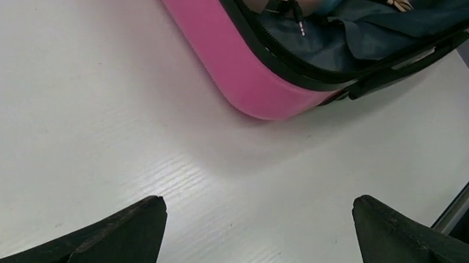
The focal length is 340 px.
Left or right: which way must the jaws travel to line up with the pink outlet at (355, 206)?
no pink outlet visible

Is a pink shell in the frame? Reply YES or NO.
YES

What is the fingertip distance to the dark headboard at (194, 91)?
not in this picture

